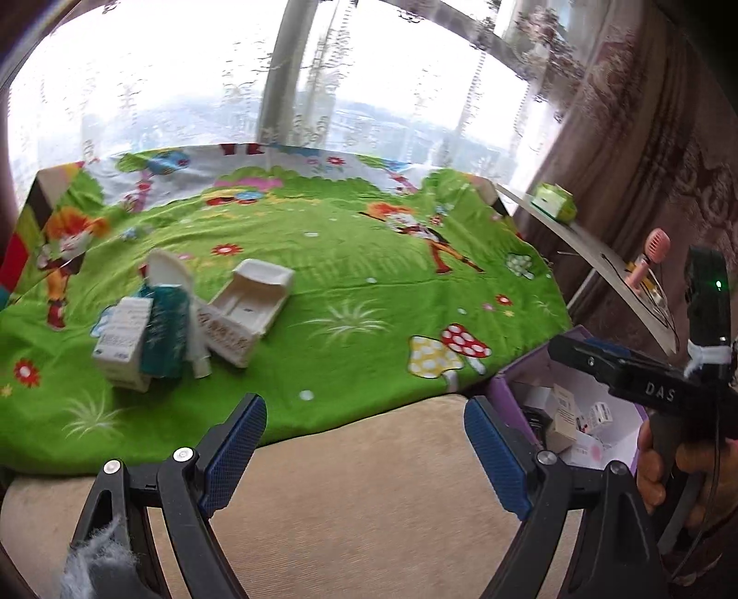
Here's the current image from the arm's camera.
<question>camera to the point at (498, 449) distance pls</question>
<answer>78 mm.</answer>
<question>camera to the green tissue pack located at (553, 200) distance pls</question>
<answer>584 mm.</answer>
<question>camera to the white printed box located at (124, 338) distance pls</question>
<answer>153 mm.</answer>
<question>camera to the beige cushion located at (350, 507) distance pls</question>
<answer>151 mm.</answer>
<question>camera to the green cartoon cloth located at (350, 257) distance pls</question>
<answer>371 mm.</answer>
